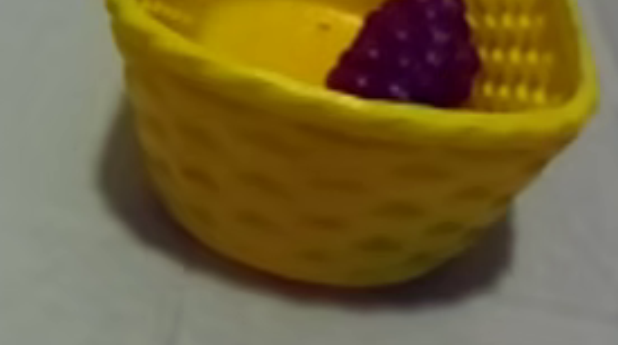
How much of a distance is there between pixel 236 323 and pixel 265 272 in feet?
0.091

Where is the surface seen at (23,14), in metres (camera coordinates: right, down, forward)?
(-0.144, -0.082, 0.423)

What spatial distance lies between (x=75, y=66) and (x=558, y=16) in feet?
0.730

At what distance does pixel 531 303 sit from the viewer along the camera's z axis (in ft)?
1.161

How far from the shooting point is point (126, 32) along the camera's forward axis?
0.268 m

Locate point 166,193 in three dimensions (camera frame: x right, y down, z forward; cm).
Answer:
(-5.3, 0.8, 32.5)

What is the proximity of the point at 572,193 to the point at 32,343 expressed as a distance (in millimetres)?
258

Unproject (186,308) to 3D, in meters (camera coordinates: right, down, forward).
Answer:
(-0.045, 0.050, 0.317)

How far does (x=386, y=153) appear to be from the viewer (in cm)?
26.9

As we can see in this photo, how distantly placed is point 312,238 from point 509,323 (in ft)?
0.313

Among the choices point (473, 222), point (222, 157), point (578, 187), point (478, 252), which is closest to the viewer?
point (222, 157)

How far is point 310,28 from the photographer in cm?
45.4

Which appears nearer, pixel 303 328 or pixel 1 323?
pixel 1 323

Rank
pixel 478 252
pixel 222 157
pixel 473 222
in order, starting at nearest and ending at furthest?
pixel 222 157, pixel 473 222, pixel 478 252

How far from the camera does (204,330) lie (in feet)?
1.022

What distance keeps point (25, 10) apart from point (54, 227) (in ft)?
0.489

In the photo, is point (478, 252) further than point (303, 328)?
Yes

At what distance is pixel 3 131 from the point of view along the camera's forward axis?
361 mm

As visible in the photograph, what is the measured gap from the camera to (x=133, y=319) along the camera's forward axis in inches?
12.13

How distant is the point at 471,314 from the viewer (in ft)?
1.124

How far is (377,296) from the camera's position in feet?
1.111

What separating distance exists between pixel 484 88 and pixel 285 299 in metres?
0.142

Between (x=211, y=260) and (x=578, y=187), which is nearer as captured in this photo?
(x=211, y=260)
